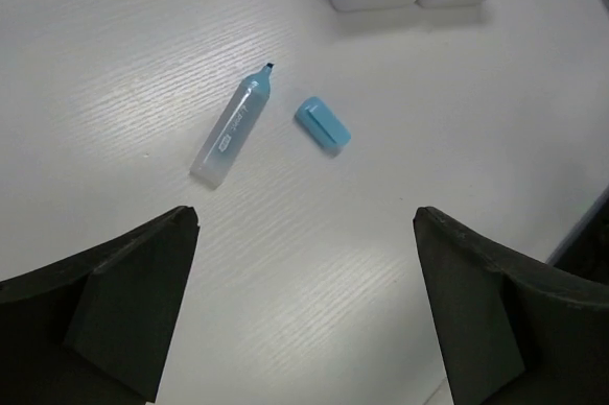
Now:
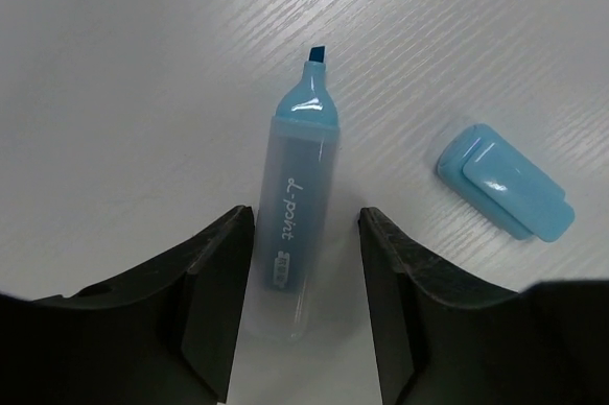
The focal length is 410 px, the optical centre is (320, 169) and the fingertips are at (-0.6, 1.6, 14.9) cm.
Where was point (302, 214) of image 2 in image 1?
[244, 121]
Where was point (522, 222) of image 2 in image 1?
[331, 136]
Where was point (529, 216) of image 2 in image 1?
[334, 134]
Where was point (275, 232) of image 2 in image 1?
[226, 125]
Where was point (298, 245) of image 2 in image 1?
[236, 133]
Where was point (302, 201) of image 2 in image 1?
[245, 116]
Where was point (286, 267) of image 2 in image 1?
[227, 142]
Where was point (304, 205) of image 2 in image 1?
[246, 118]
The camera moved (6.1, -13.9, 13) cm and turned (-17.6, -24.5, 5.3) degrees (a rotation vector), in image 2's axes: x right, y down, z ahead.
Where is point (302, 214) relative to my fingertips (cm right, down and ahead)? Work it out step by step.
Same point in image 1: (244, 121)
Lens distortion: small
Without the rotation = (244, 121) rotated by (17.6, 24.5, -5.3) degrees = (414, -20)
Parallax in y = -20 - 214 = -234 px
Pixels from centre = -20 - 169 = -189 px
Depth = (focal length * move down - pixels from centre * move ahead) / parallax = (410 * (-13.9) - (-189) * 13) / (-234) = (-5699 - (-2457)) / (-234) = -3242 / (-234) = 13.9 cm
Right of the camera = (x - centre x) * depth / focal length = (302 - 320) * 13.9 / 410 = -0.6 cm
Down from the camera = (y - centre y) * depth / focal length = (214 - 169) * 13.9 / 410 = 1.5 cm
Offset = (right, down, depth) - fingertips = (-0.6, 1.5, 13.9) - (-0.6, 1.6, 14.9) = (0.0, -0.1, -1.0) cm
Between the fingers? yes
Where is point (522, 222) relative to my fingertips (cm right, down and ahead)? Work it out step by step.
Same point in image 1: (331, 136)
Lens distortion: small
Without the rotation = (331, 136) rotated by (17.6, 24.5, -5.3) degrees = (520, -23)
Parallax in y = -23 - 222 = -245 px
Pixels from centre = -23 - 169 = -192 px
Depth = (focal length * move down - pixels from centre * move ahead) / parallax = (410 * (-13.9) - (-192) * 13) / (-245) = (-5699 - (-2496)) / (-245) = -3203 / (-245) = 13.1 cm
Right of the camera = (x - centre x) * depth / focal length = (522 - 320) * 13.1 / 410 = 6.5 cm
Down from the camera = (y - centre y) * depth / focal length = (222 - 169) * 13.1 / 410 = 1.7 cm
Offset = (right, down, depth) - fingertips = (6.5, 1.7, 13.1) - (-0.6, 1.6, 14.9) = (7.1, 0.1, -1.8) cm
Between the fingers? no
